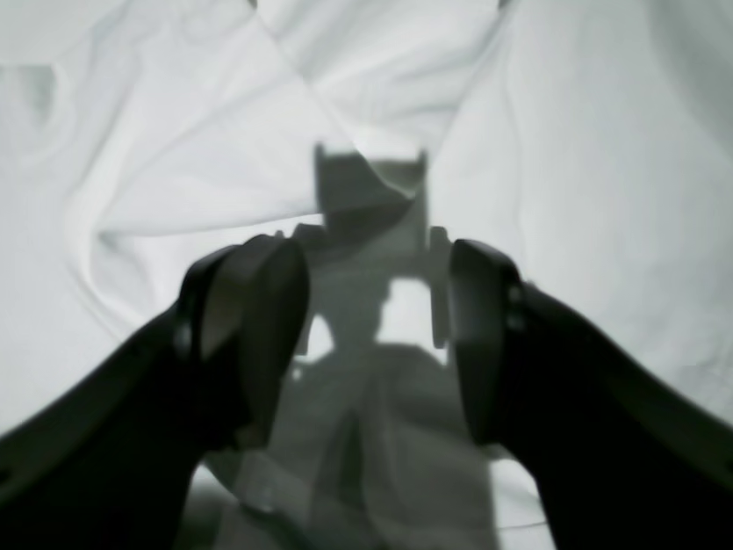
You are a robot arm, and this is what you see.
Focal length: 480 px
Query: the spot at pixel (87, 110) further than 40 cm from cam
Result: no
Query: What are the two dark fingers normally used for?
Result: They are used for grasping and holding objects.
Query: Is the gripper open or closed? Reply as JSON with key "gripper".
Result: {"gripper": "open"}
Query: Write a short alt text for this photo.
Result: Two dark gripper fingers hover over wrinkled white fabric, casting shadows on it.
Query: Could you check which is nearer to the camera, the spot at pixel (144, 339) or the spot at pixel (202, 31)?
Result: the spot at pixel (144, 339)
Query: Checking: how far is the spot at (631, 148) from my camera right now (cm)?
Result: I'd say 18 cm.
